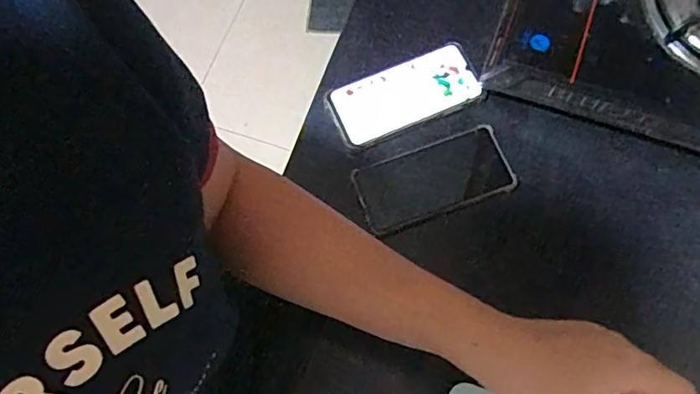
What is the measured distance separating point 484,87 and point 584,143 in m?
0.123

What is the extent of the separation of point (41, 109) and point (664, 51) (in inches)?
21.25

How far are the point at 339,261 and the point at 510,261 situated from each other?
268 millimetres

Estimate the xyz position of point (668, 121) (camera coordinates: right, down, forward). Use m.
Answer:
(0.312, -0.074, 0.540)

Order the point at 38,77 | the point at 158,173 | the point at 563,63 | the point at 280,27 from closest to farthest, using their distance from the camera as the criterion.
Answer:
the point at 38,77 < the point at 158,173 < the point at 563,63 < the point at 280,27

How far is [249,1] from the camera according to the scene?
68.85 inches

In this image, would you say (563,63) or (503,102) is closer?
(563,63)

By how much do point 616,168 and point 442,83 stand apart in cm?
20.7

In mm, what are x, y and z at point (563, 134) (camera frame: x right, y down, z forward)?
(234, -68, 603)

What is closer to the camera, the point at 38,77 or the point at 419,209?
the point at 38,77

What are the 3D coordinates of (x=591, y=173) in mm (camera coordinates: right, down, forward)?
(258, -25, 590)

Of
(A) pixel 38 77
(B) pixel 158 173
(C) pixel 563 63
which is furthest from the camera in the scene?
(C) pixel 563 63

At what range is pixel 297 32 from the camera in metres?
1.684

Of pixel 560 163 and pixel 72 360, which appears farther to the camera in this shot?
pixel 560 163

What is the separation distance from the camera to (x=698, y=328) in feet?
1.794

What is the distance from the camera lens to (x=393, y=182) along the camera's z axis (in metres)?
0.585

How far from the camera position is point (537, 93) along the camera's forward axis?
577 millimetres

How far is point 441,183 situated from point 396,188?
4.8 centimetres

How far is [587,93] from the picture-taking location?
21.42 inches

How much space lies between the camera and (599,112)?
1.856ft

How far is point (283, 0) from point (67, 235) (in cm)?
159.1

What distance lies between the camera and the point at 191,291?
266 mm

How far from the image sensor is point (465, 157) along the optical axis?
59.2 cm
